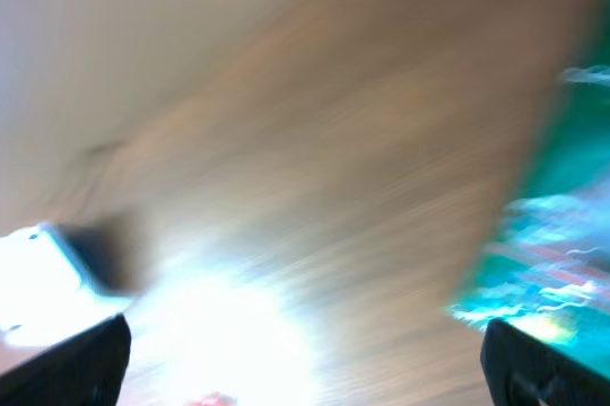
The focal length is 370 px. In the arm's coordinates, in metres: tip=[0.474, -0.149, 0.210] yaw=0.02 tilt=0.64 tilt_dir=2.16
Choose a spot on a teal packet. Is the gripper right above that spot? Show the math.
Teal packet: pixel (569, 276)
Where the gripper would land: (410, 269)
Gap right in the picture ≈ 0.106 m
Gap up in the picture ≈ 0.001 m
Picture right, in the arm's axes = (cos(yaw), sin(yaw)) = (cos(0.02), sin(0.02)) = (1.000, 0.020)
Picture up, in the arm's axes = (-sin(yaw), cos(yaw)) = (-0.020, 1.000)
Move = gap right · picture right + gap up · picture up = 0.106 · (1.000, 0.020) + 0.001 · (-0.020, 1.000) = (0.106, 0.003) m
New position = tip + move = (0.474, -0.149) + (0.106, 0.003) = (0.580, -0.146) m
Length of the move = √(0.106² + 0.003²) = 0.106 m
Lined up (within 0.02 m)? 0.106 ≥ 0.02, so no
